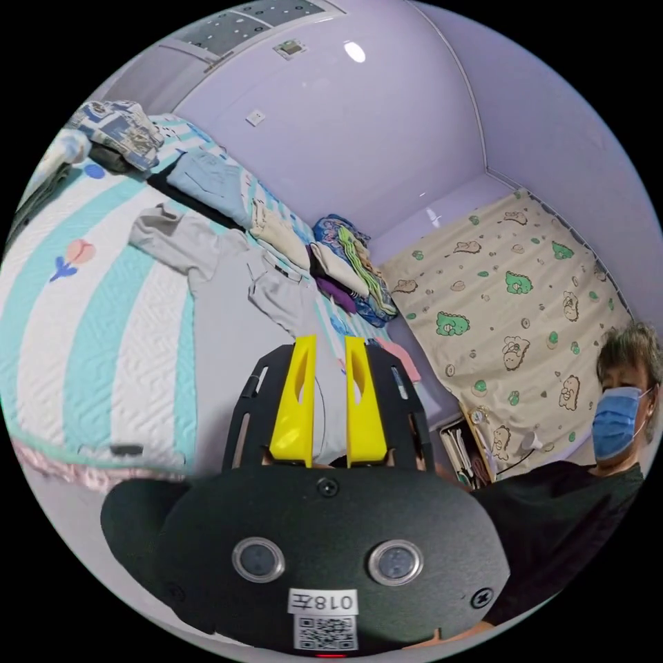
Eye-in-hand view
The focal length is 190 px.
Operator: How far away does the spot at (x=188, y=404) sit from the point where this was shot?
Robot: 0.214 metres
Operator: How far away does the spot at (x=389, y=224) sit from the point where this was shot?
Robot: 1.950 metres
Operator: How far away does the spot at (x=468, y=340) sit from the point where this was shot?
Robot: 1.274 metres
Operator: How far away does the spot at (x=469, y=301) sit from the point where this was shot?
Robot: 1.318 metres
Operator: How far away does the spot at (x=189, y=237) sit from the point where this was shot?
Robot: 0.342 metres
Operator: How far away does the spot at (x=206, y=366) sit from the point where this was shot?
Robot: 0.267 metres
